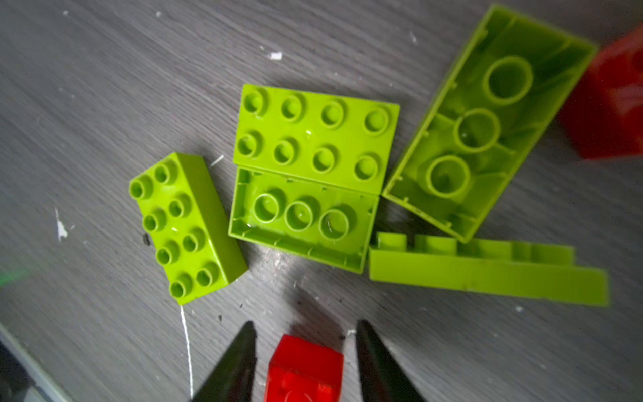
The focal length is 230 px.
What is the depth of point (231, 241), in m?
0.115
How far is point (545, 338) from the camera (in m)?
0.093
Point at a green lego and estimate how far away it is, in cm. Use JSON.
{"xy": [507, 268], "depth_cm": 6.7}
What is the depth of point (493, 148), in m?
0.075
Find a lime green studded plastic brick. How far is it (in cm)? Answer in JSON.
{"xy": [172, 191], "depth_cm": 10.6}
